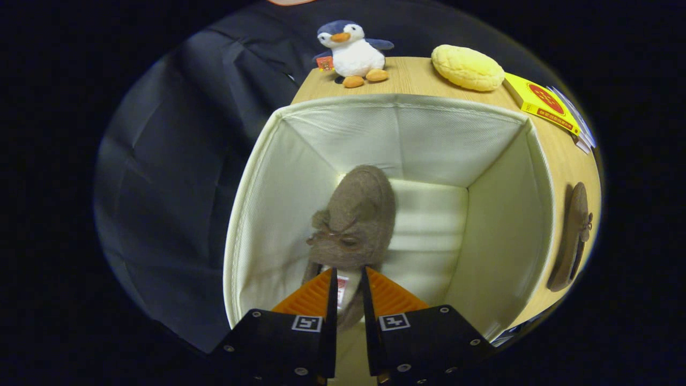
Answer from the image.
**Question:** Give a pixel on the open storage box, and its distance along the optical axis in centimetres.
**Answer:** (268, 177), 13.5 cm

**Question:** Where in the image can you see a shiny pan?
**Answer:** Not in frame.

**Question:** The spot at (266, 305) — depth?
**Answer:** 13.5 cm.

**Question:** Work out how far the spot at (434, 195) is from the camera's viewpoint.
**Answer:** 21.6 cm.

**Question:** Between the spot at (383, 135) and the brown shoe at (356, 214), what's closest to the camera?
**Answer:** The spot at (383, 135).

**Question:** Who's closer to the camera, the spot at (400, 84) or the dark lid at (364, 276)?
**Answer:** Not in this picture.

